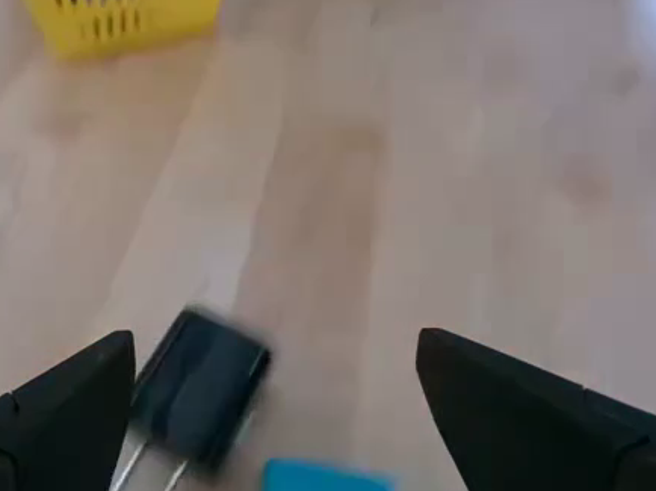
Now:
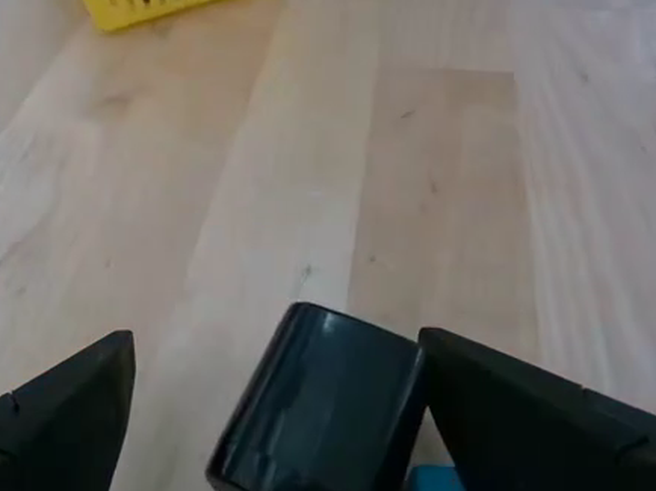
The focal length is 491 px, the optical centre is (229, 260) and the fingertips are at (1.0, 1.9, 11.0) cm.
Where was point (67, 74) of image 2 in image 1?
[27, 95]
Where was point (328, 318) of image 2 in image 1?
[204, 326]
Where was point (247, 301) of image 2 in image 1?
[156, 305]
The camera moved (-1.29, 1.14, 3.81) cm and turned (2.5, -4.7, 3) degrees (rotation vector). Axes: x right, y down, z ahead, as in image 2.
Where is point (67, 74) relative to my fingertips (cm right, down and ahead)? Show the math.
Same point in image 1: (27, 95)
Lens distortion: small
Corrected for the turn = (27, 95) rotated by (-2.5, 4.7, -3) degrees = (68, 132)
Shift in y = 132 - 74 = 58 px
Pixels from centre = 132 - 260 = -128 px
Depth = (focal length * move down - pixels from centre * move ahead) / shift = (491 * 1.14 - (-128) * 3.81) / 58 = (559.74 - (-487.68)) / 58 = 1047.42 / 58 = 18.1 cm
Right of the camera = (x - centre x) * depth / focal length = (67 - 229) * 18.1 / 491 = -6.0 cm
Down from the camera = (y - centre y) * depth / focal length = (74 - 260) * 18.1 / 491 = -6.9 cm
From the fingertips = (right, down, depth) - fingertips = (-6.0, -6.9, 18.1) - (1.0, 1.9, 11.0) = (-7.0, -8.8, 7.1) cm
Between the fingers? no
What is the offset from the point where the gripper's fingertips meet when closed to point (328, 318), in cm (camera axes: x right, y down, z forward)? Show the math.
Same point in image 1: (204, 326)
Lens distortion: small
Corrected for the turn = (204, 326) rotated by (-2.5, 4.7, -3) degrees = (248, 348)
Shift in x = 248 - 328 = -80 px
Pixels from centre = 248 - 229 = 19 px
Depth = (focal length * move right - pixels from centre * move ahead) / shift = (491 * (-1.29) - 19 * 3.81) / (-80) = (-633.39 - 72.39) / (-80) = -705.78 / (-80) = 8.8 cm
Right of the camera = (x - centre x) * depth / focal length = (328 - 229) * 8.8 / 491 = 1.8 cm
Down from the camera = (y - centre y) * depth / focal length = (318 - 260) * 8.8 / 491 = 1.0 cm
From the fingertips = (right, down, depth) - fingertips = (1.8, 1.0, 8.8) - (1.0, 1.9, 11.0) = (0.8, -0.9, -2.2) cm
Between the fingers? maybe
